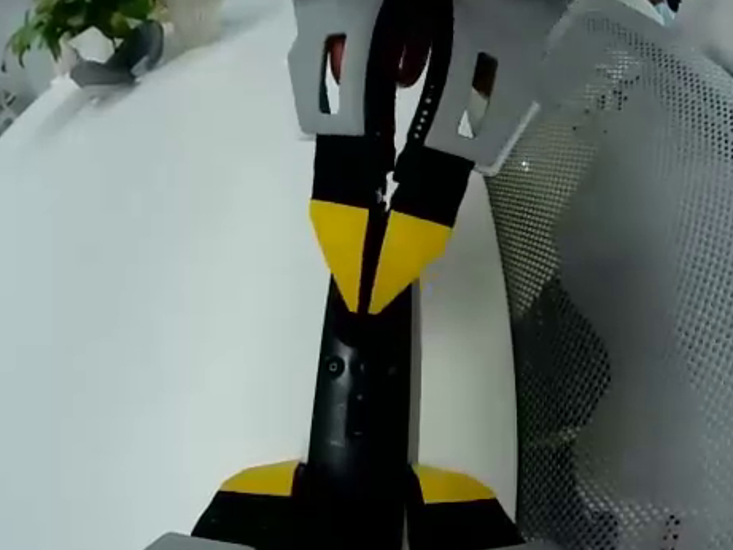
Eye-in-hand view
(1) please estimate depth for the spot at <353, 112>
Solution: 0.100m
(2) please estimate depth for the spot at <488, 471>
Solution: 0.122m
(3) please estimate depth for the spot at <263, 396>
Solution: 0.140m
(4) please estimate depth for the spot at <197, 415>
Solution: 0.133m
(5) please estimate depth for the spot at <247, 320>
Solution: 0.160m
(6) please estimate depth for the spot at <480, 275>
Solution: 0.175m
